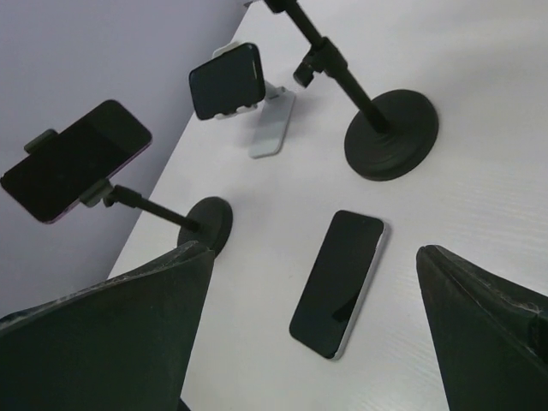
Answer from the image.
| the black stand at <391, 133> distance from lens | 399 millimetres |
| the phone at <348, 254> / the black stand at <391, 133> distance | 138 millimetres |
| length estimate for the phone at <348, 254> | 143 millimetres |
| lens-to-phone at <348, 254> distance | 381 millimetres |
